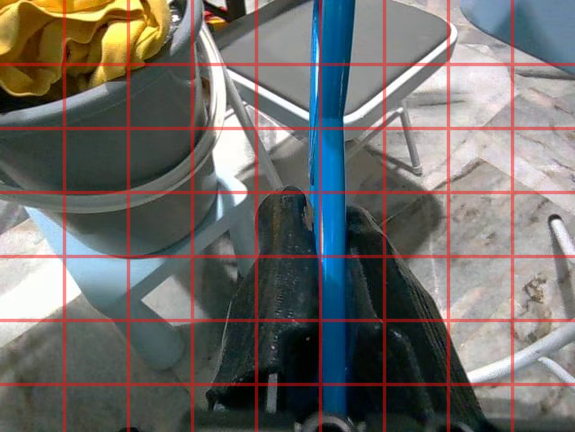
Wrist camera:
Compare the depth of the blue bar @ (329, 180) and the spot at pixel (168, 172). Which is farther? the spot at pixel (168, 172)
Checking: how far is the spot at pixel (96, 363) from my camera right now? about 0.758 meters
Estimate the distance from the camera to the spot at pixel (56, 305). about 0.825 meters
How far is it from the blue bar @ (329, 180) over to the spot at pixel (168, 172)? about 0.393 meters
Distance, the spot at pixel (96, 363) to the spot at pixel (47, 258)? about 0.305 meters
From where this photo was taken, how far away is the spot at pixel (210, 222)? about 0.599 meters
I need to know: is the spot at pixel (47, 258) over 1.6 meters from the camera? no
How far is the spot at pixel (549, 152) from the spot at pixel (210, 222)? about 0.979 meters
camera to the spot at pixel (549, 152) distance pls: about 1.020 meters
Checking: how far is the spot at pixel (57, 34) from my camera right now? about 0.292 meters
